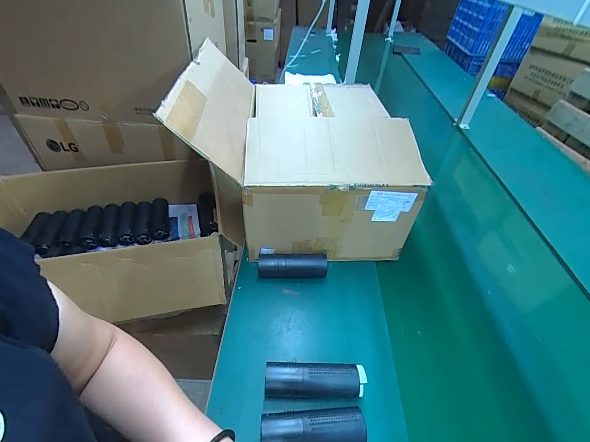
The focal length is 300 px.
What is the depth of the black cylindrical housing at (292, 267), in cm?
72.6
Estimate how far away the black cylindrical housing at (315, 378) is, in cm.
53.1
